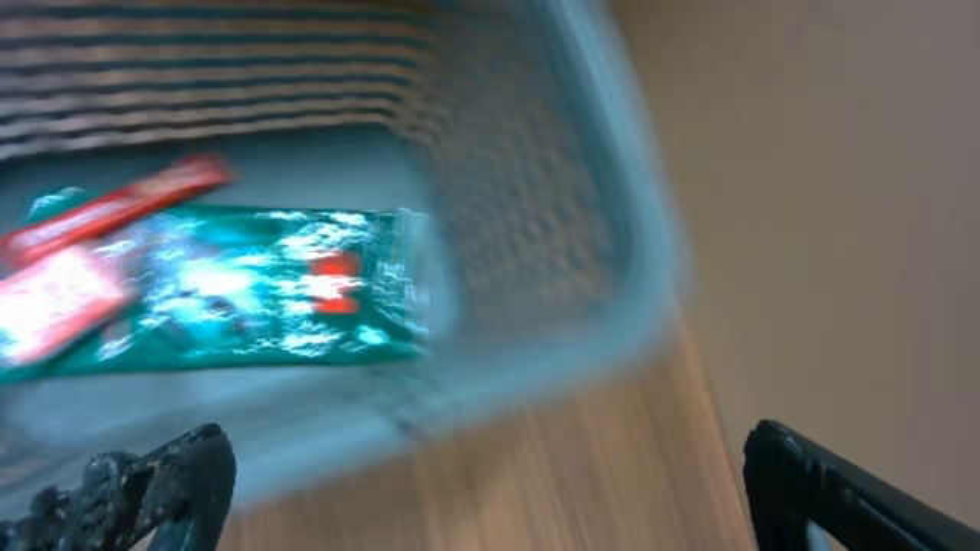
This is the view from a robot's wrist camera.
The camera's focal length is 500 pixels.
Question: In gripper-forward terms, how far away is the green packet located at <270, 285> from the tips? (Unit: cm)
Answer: 30.2 cm

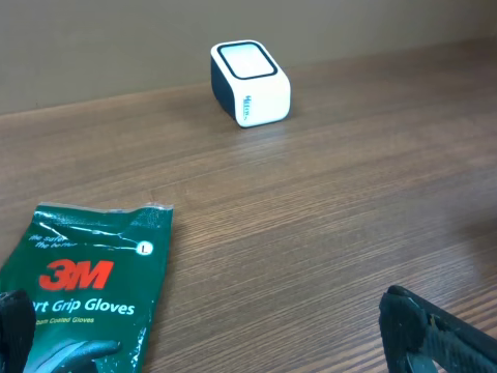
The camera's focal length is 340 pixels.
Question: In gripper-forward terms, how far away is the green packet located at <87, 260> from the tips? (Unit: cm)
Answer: 15.3 cm

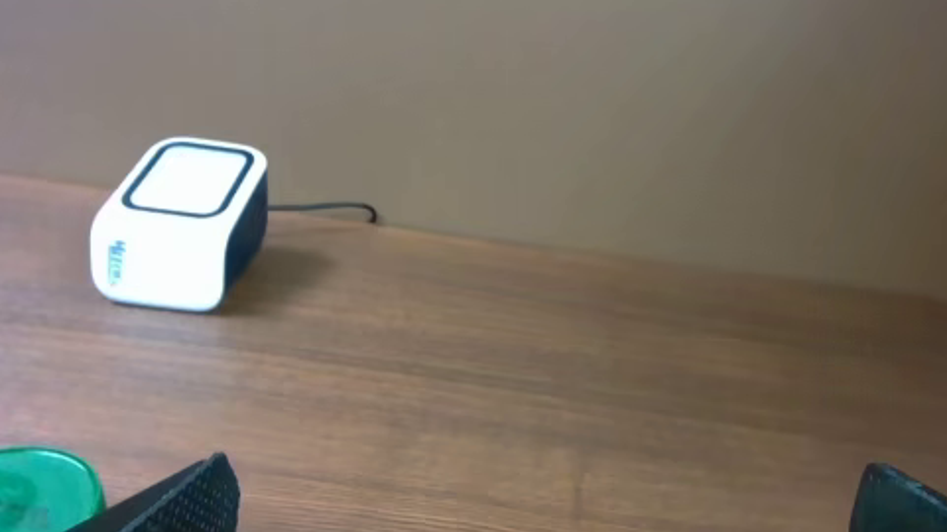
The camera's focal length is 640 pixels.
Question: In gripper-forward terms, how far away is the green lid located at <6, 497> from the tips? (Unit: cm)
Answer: 7.8 cm

